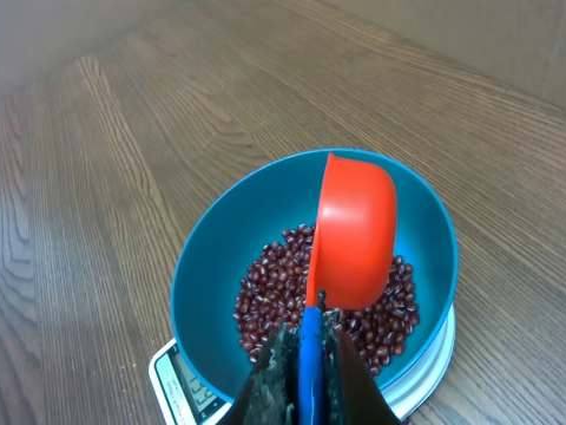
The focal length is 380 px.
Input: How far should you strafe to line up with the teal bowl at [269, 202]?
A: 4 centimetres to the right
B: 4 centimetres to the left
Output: B
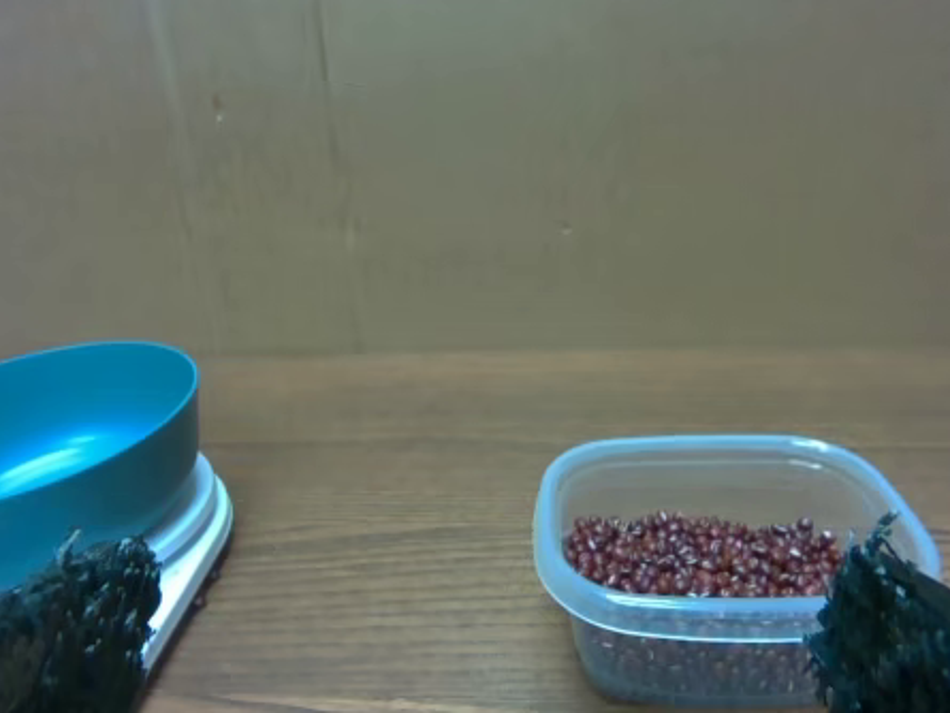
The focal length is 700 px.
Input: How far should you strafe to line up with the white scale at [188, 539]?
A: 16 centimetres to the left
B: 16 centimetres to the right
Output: A
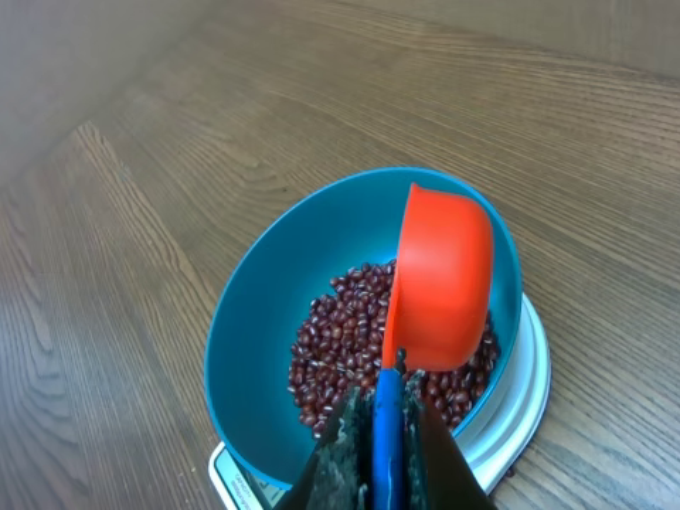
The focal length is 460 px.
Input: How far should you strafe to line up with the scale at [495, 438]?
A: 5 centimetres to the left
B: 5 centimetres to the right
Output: B
